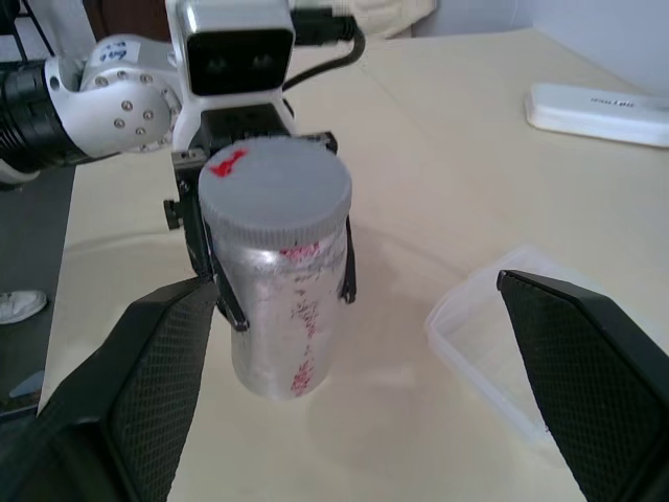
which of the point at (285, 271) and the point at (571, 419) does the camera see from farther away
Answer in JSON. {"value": "point at (285, 271)"}
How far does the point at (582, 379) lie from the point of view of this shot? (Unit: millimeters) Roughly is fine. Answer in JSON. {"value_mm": 71}
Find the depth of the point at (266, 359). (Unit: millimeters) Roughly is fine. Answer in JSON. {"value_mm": 165}
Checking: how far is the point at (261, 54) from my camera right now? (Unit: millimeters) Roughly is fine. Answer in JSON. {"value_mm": 165}
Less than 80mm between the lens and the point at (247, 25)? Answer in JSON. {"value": false}
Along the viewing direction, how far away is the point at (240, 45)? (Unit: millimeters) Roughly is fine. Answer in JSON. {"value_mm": 157}
